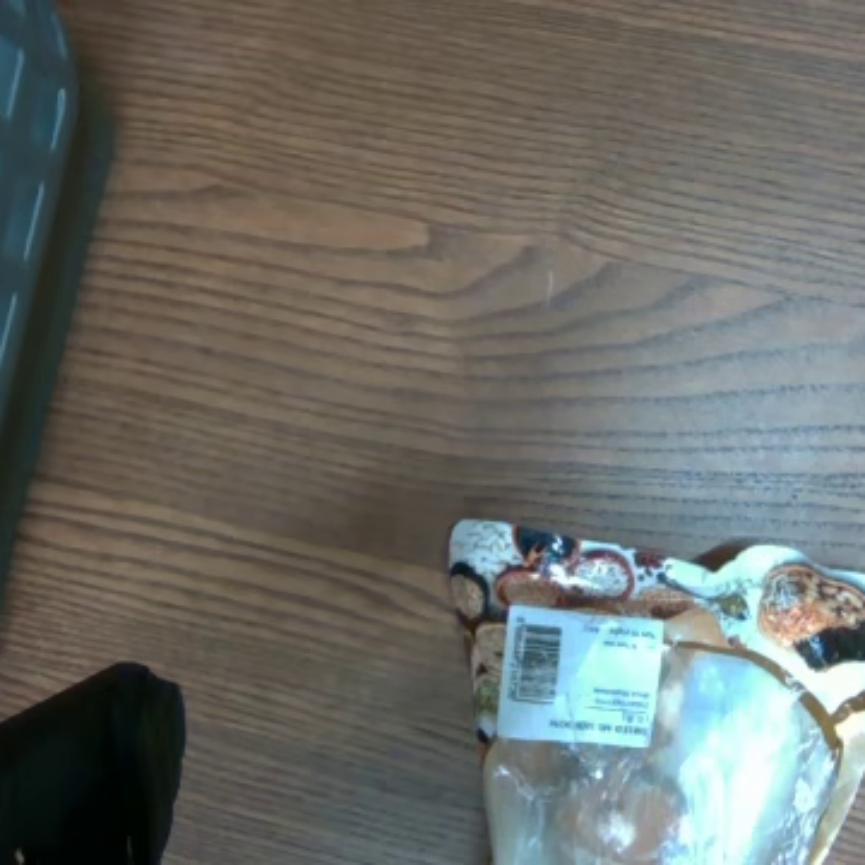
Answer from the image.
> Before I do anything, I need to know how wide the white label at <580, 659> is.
0.047 metres
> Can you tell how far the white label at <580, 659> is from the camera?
0.240 metres
